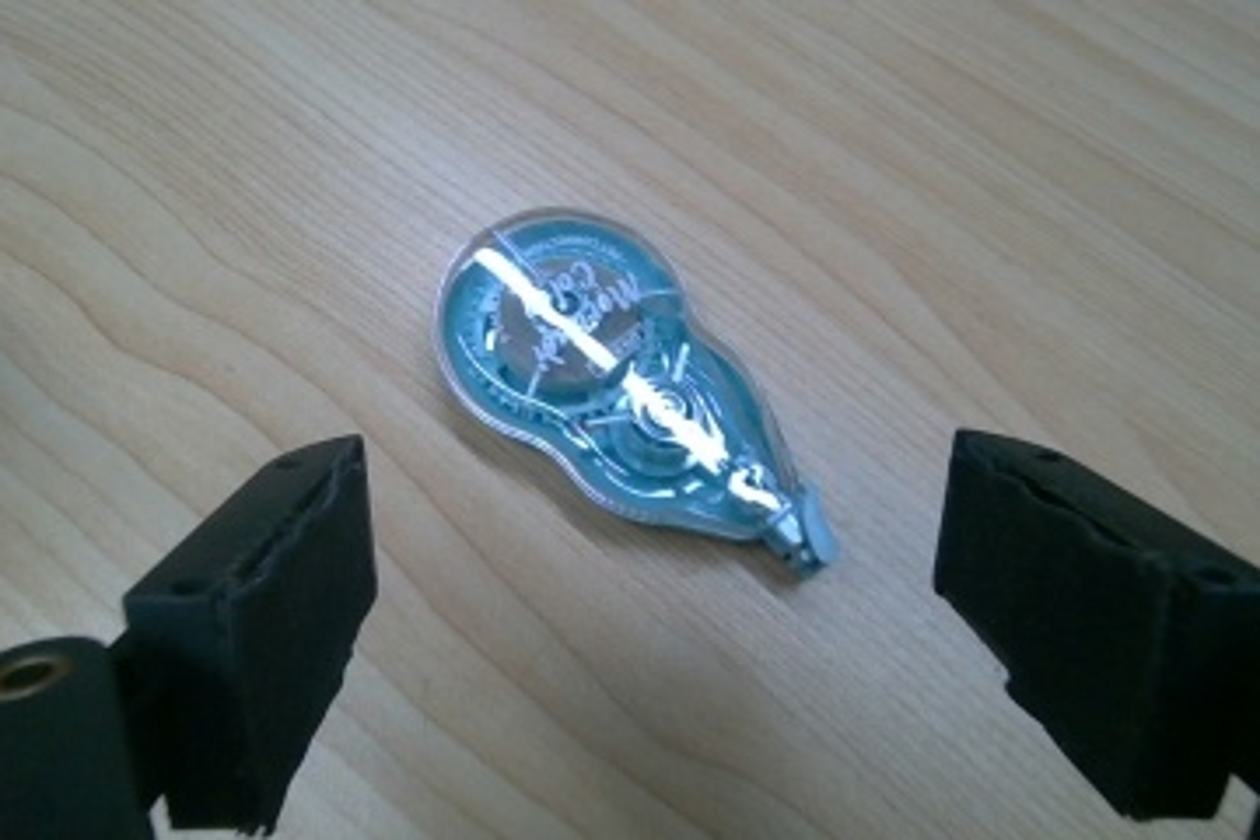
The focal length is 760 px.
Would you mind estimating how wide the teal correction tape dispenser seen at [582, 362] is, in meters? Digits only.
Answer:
0.037
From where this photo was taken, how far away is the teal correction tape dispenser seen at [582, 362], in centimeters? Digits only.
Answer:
14.6
